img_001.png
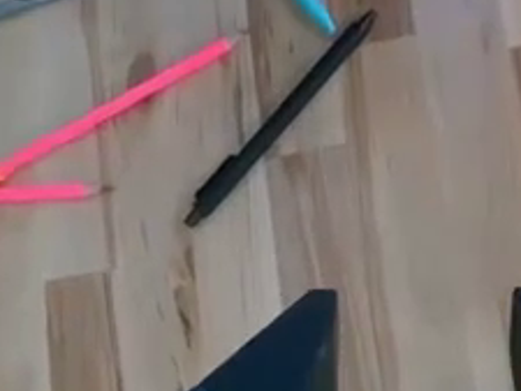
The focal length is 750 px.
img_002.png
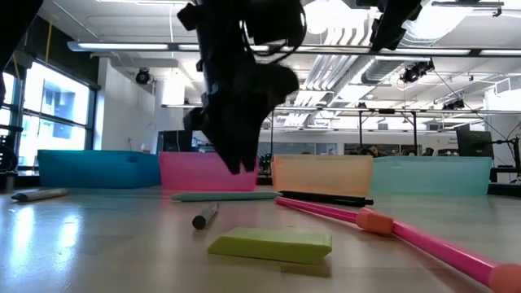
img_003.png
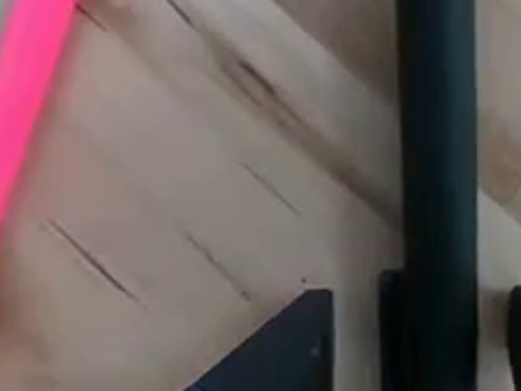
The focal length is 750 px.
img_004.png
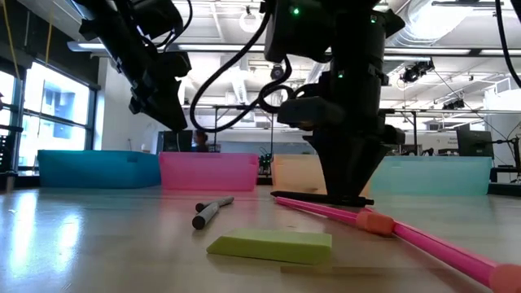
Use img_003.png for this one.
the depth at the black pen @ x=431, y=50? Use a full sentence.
The picture puts the black pen @ x=431, y=50 at a depth of 91 mm.

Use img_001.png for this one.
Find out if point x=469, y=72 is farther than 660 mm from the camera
nope

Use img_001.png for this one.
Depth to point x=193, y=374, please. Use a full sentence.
Relative to the camera, point x=193, y=374 sits at a depth of 387 mm.

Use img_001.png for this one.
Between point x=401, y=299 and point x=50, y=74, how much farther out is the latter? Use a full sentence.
The additional distance from the camera to point x=50, y=74, beyond point x=401, y=299, is 93 mm.

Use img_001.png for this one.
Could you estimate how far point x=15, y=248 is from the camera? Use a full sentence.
Point x=15, y=248 lies at roughly 436 mm from the camera.

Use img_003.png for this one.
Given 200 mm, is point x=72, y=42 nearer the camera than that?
yep

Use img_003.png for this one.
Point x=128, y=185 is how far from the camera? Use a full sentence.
Seen from the camera, point x=128, y=185 lies at a depth of 107 mm.

